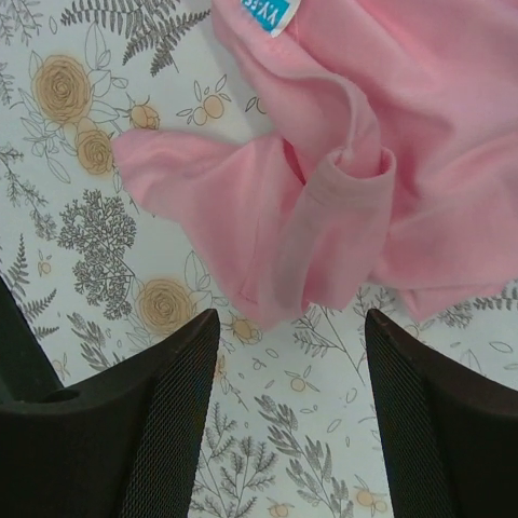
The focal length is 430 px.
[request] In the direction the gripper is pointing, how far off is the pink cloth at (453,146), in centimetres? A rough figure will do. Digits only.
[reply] 7
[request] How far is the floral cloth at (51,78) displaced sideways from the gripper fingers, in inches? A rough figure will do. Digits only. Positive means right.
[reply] -6
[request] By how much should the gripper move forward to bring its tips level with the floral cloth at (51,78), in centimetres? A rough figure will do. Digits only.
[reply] 17
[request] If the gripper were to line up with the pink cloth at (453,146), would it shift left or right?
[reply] right
